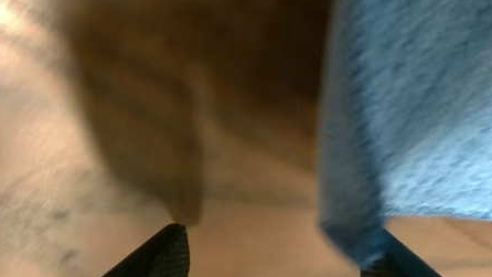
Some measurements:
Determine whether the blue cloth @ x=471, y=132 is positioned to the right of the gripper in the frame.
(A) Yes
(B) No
A

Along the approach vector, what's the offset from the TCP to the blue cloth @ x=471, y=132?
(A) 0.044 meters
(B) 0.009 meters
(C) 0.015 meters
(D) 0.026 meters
D

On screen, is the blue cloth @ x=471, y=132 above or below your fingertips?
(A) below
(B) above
B

